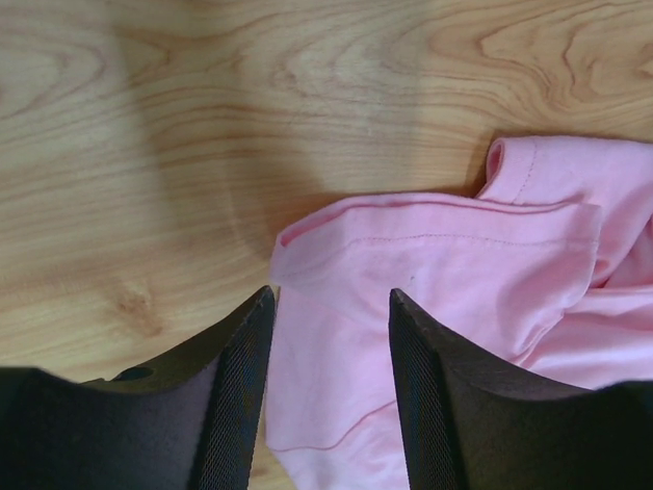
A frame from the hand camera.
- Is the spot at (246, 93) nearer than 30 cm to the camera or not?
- Yes
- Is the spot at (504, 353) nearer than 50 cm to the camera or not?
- Yes
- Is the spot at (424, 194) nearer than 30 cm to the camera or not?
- Yes
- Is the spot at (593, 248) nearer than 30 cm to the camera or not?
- Yes
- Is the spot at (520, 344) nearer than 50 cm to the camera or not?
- Yes
